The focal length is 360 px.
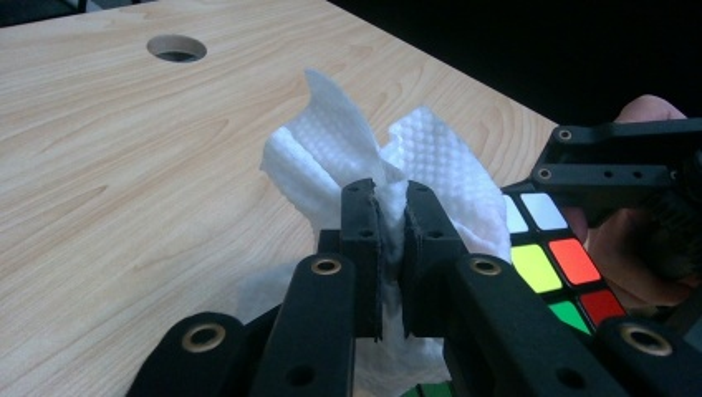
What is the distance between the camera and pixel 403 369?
91 millimetres

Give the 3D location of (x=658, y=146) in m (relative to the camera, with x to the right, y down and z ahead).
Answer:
(0.122, -0.021, 0.142)

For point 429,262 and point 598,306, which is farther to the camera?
point 598,306

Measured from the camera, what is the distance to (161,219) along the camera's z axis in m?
0.207

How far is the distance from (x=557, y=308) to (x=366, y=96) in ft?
0.946

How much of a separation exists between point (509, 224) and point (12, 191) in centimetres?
24.9

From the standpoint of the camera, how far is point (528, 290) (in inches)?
2.50

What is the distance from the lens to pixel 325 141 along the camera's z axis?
0.377ft

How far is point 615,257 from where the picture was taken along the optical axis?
0.177 metres

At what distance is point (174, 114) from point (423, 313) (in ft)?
0.839

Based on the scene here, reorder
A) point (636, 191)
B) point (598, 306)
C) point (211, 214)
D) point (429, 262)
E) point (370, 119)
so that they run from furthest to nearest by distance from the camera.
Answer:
point (370, 119) → point (211, 214) → point (636, 191) → point (598, 306) → point (429, 262)

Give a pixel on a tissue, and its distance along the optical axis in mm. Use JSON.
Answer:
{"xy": [348, 156], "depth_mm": 114}

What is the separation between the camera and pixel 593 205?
15.2cm

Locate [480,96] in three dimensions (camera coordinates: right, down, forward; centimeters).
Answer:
(15.1, -11.9, 41.8)

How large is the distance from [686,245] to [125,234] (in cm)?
26.2

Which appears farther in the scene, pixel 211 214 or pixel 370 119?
pixel 370 119

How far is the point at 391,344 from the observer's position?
91mm

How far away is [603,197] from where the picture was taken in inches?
5.75
